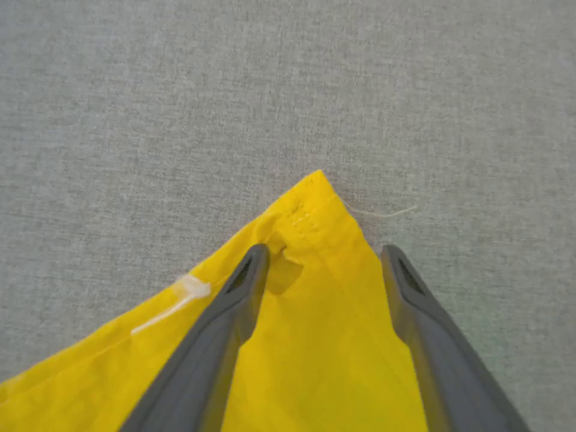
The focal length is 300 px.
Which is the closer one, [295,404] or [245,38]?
[295,404]

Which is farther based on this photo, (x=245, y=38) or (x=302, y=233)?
(x=245, y=38)

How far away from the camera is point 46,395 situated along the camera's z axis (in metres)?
0.103

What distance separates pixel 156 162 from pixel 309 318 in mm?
82

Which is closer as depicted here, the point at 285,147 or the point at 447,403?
the point at 447,403

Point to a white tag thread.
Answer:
(183,293)

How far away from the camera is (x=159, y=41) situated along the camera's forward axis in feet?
0.425

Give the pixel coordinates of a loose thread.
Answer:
(401, 212)

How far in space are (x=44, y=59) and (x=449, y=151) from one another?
17.3 cm

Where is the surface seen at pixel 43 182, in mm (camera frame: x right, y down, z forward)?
(-90, -13, 118)

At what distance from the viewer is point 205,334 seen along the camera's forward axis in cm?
7.3

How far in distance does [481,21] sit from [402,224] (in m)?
0.111

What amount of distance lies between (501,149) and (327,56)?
0.085m

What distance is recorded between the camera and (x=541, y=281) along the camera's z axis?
0.346 feet

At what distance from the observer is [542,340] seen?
0.102 metres

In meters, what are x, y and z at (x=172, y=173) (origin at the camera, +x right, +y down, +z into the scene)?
(-0.043, -0.016, 0.117)

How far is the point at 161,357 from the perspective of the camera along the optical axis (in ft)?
0.344

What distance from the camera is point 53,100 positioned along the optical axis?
12.5 centimetres

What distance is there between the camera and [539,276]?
106 mm
